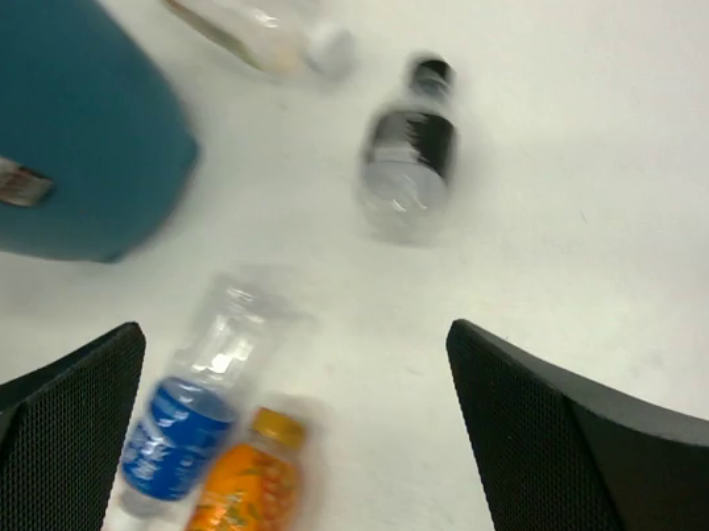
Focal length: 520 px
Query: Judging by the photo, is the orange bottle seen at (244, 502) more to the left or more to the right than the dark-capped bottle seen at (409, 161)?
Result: Left
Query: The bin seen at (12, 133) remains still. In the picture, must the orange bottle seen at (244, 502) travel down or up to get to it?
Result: Up
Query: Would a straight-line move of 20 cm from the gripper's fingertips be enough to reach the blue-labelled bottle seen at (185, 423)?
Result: No
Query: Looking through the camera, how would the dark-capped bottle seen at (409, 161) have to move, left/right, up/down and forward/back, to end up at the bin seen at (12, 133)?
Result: 23.3 cm left, 0.6 cm up, 5.5 cm back
